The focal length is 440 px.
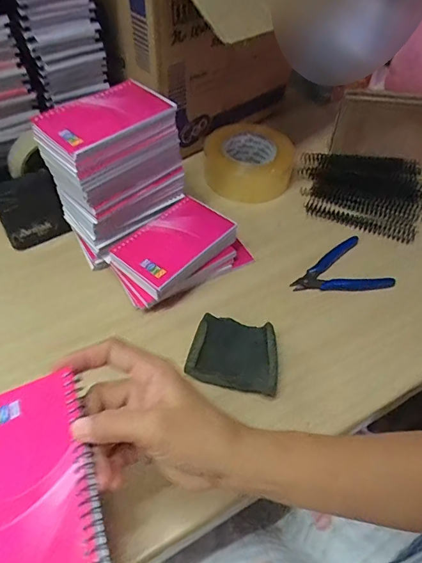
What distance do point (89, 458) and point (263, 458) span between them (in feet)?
0.36

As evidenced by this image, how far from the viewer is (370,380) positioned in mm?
466

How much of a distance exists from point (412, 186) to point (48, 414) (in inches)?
24.06

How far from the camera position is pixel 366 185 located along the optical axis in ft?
2.19

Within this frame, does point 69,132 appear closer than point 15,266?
Yes

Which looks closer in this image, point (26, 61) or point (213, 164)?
point (26, 61)

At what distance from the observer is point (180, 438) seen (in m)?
0.26

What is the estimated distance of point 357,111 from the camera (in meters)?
0.67

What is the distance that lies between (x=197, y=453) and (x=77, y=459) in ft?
0.25

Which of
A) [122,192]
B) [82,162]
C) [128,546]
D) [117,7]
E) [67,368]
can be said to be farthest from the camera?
[117,7]

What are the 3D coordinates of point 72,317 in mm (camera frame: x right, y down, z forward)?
(-165, 43, 520)

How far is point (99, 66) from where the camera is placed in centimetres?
58.7

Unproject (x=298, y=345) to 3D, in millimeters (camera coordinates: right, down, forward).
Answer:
(97, 71, 485)

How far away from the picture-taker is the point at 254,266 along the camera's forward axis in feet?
1.82

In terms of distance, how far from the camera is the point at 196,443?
26.1 centimetres

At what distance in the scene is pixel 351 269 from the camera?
22.49 inches

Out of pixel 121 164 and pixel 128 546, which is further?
pixel 121 164

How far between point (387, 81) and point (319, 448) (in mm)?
852

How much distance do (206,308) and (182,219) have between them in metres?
0.11

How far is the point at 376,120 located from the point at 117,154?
434 millimetres

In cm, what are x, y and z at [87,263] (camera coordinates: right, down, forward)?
(-15.7, -2.2, 55.8)

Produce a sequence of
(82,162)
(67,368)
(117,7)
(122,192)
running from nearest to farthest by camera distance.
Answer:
(67,368)
(82,162)
(122,192)
(117,7)

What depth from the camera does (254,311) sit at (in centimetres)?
50.9
